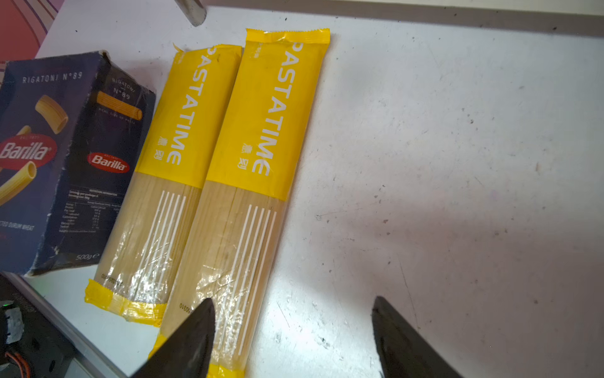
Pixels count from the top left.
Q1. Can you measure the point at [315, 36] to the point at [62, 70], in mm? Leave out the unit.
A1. 262

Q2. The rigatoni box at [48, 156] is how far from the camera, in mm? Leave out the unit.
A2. 195

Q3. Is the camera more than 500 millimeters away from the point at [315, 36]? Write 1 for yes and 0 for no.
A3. 0

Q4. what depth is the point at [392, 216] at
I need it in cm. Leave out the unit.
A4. 17.3

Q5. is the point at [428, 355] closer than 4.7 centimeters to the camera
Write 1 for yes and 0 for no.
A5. 0

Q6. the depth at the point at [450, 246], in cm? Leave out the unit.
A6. 16.0

